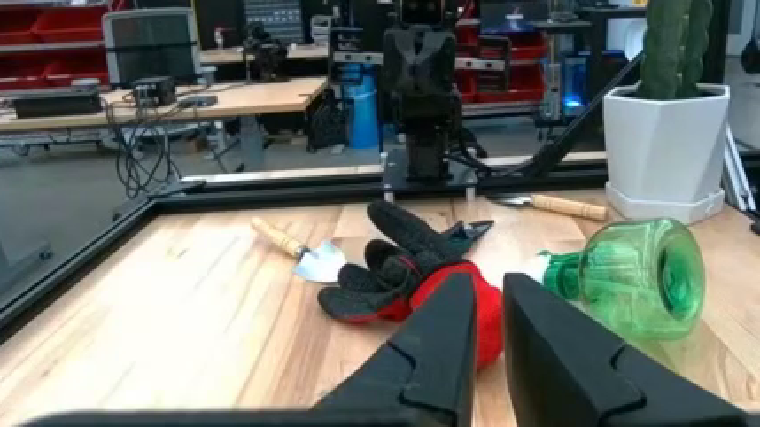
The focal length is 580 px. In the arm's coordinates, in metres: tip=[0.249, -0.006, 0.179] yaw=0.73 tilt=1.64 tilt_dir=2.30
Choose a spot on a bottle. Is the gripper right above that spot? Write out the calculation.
Bottle: pixel (633, 277)
Spot straight below the gripper: below the image
Gap right in the image ≈ 0.120 m
Gap up in the image ≈ 0.269 m
Image right, in the arm's axes = (cos(yaw), sin(yaw)) = (cos(0.73), sin(0.73)) = (0.745, 0.667)
Image up, in the arm's axes = (-sin(yaw), cos(yaw)) = (-0.667, 0.745)
Move = gap right · image right + gap up · image up = 0.120 · (0.745, 0.667) + 0.269 · (-0.667, 0.745) = (-0.090, 0.280) m
New position = tip + move = (0.249, -0.006) + (-0.090, 0.280) = (0.159, 0.274) m
Distance to move = √((-0.090)² + 0.280²) = 0.294 m
Lined up (within 0.02 m)? 0.294 ≥ 0.02, so no
